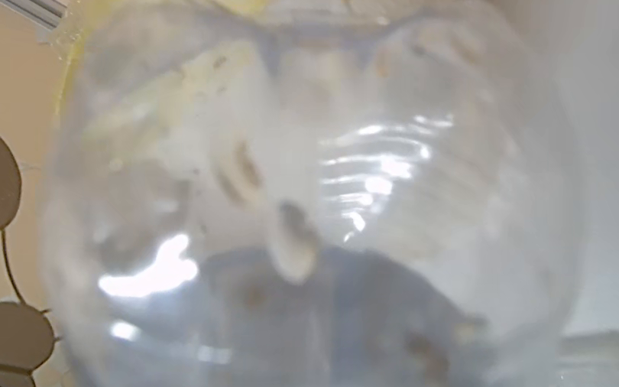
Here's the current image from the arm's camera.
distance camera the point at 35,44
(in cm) It's 78.0 centimeters away.
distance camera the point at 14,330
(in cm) It's 71.2 centimeters away.
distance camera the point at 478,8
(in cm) It's 50.0 centimeters away.
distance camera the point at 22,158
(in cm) It's 74.6 centimeters away.
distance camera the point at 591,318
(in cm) It's 35.0 centimeters away.
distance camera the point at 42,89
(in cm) It's 78.0 centimeters away.
